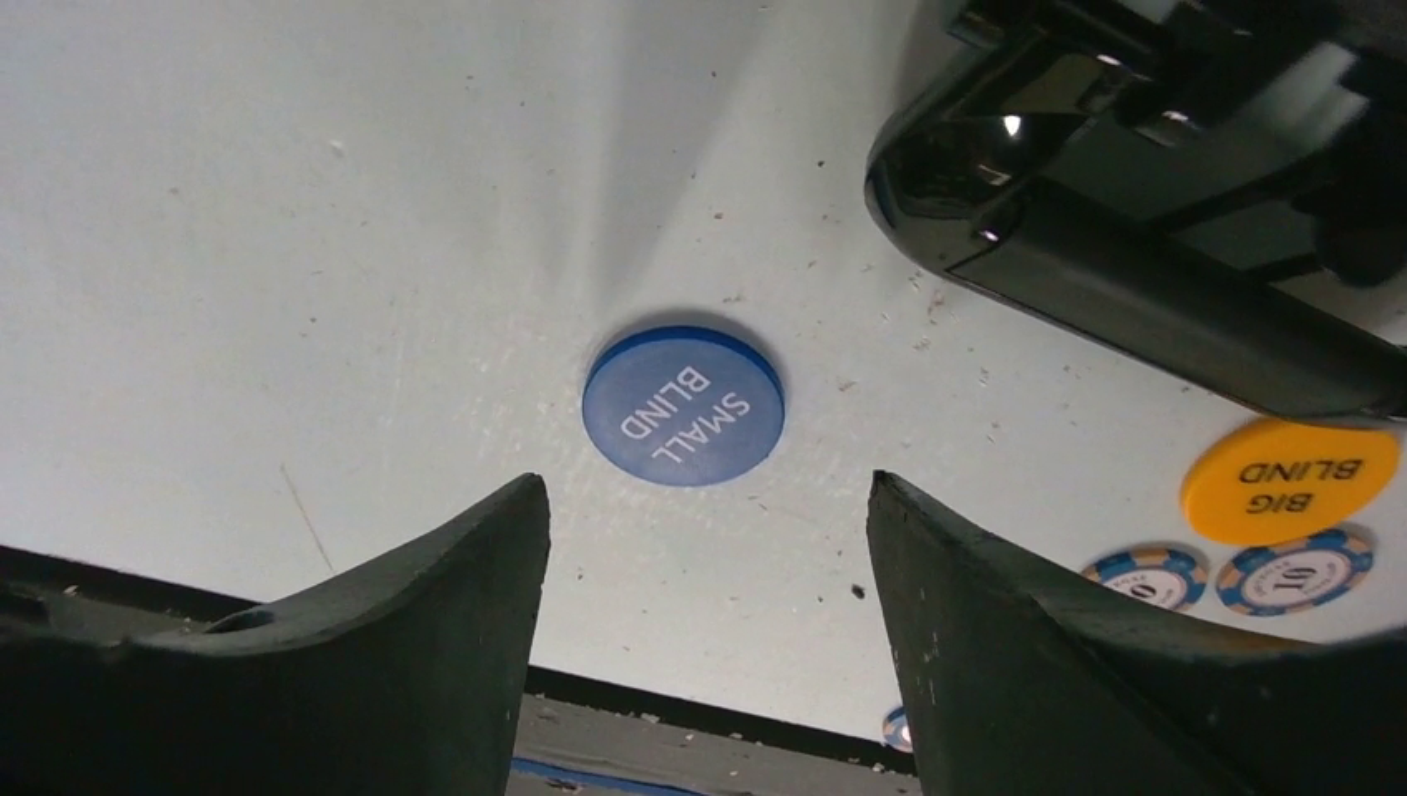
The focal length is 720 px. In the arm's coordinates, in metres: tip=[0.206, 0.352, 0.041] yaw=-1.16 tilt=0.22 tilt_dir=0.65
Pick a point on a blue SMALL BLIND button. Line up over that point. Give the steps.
Blue SMALL BLIND button: pixel (681, 398)
Spot straight below the gripper: (713, 403)
Offset right in the image ≈ -0.007 m
Offset up in the image ≈ 0.001 m
Image right, in the arm's axes = (cos(yaw), sin(yaw)) = (cos(-1.16), sin(-1.16)) = (0.399, -0.917)
Image up, in the arm's axes = (-sin(yaw), cos(yaw)) = (0.917, 0.399)
Move = offset right × image right + offset up × image up = -0.007 × (0.399, -0.917) + 0.001 × (0.917, 0.399) = (-0.002, 0.007) m
Target = tip + move = (0.206, 0.352) + (-0.002, 0.007) = (0.204, 0.359) m
Distance to move = √((-0.002)² + 0.007²) = 0.007 m
Lined up already (within 0.02 m)? 0.007 < 0.02, so yes
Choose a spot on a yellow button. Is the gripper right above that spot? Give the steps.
Yellow button: pixel (1286, 476)
Spot straight below the gripper: (713, 403)
Offset right in the image ≈ 0.148 m
Offset up in the image ≈ -0.023 m
Image right, in the arm's axes = (cos(yaw), sin(yaw)) = (cos(-1.16), sin(-1.16)) = (0.399, -0.917)
Image up, in the arm's axes = (-sin(yaw), cos(yaw)) = (0.917, 0.399)
Move = offset right × image right + offset up × image up = 0.148 × (0.399, -0.917) + (-0.023) × (0.917, 0.399) = (0.038, -0.145) m
Target = tip + move = (0.206, 0.352) + (0.038, -0.145) = (0.244, 0.207) m
Distance to move = √(0.038² + (-0.145)²) = 0.150 m
Lined up (within 0.02 m)? 0.150 ≥ 0.02, so no
